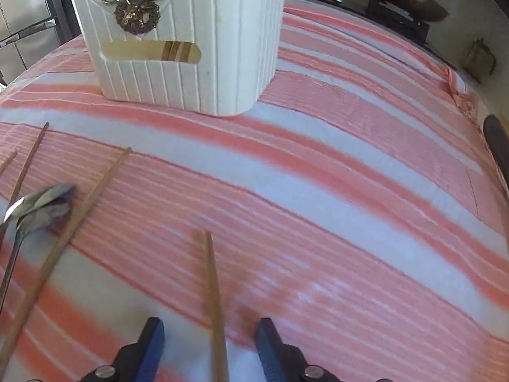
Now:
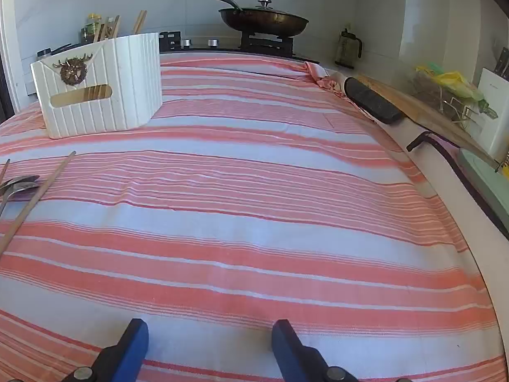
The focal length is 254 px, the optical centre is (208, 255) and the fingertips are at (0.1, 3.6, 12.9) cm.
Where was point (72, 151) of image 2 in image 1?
[127, 144]
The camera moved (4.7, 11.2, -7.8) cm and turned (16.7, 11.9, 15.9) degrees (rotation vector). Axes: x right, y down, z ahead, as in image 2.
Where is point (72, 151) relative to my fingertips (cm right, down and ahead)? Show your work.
Same point in image 1: (127, 144)
Lens distortion: too large to triangulate
Depth: about 25.5 cm
Right of the camera: about -16.4 cm
Down from the camera: about -12.6 cm
From the fingertips = (right, down, depth) - fingertips = (-16.4, -12.6, 25.5) - (0.1, 3.6, 12.9) = (-16.5, -16.2, 12.6) cm
Between the fingers? no
